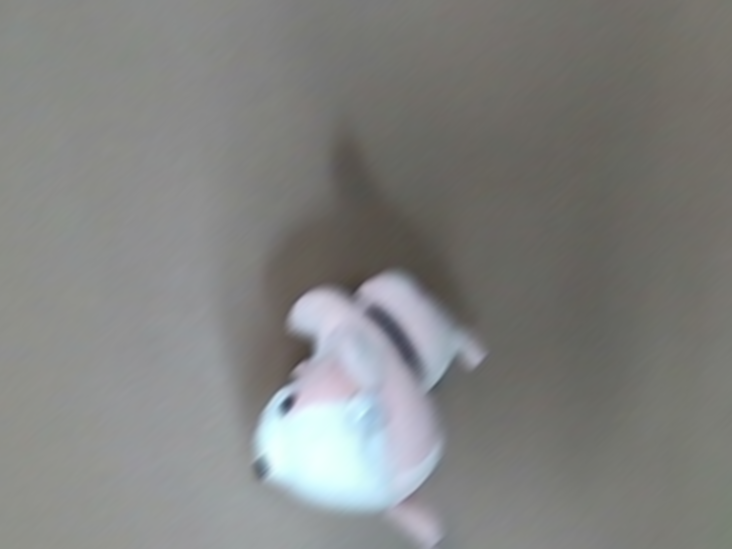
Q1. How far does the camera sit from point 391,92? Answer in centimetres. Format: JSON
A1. {"value_cm": 54.6}

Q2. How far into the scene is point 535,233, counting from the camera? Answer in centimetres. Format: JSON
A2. {"value_cm": 60.3}

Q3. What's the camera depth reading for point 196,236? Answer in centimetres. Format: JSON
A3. {"value_cm": 57.1}

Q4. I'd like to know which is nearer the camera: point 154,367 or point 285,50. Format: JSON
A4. {"value": "point 285,50"}

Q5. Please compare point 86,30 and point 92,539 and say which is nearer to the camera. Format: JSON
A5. {"value": "point 86,30"}

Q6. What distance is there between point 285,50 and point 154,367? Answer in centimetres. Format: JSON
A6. {"value_cm": 25.2}

